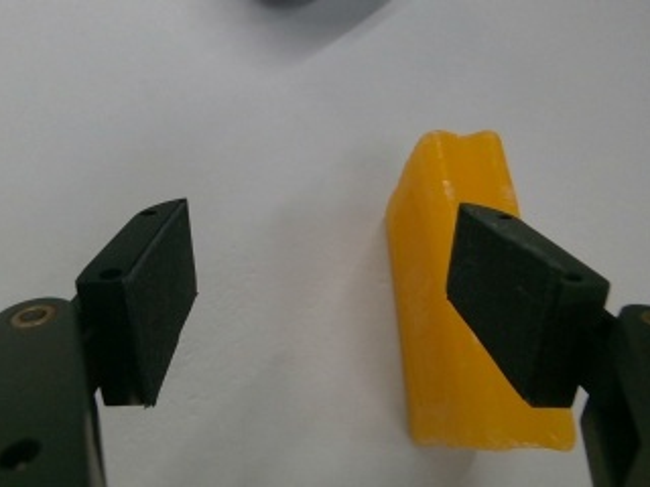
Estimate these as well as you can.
Question: What is the distance between the camera and the surface at (250, 72)?
Answer: about 9.9 inches

Question: What is the distance between the camera and the orange block at (456, 305)?
Answer: about 4.3 inches

Question: What is the distance between the camera and the surface at (155, 183)?
Answer: about 8.4 inches

Question: What is the distance between the camera and the surface at (189, 370)?
Answer: about 7.1 inches

Question: What is the distance between the camera and the surface at (131, 114)?
Answer: about 9.0 inches

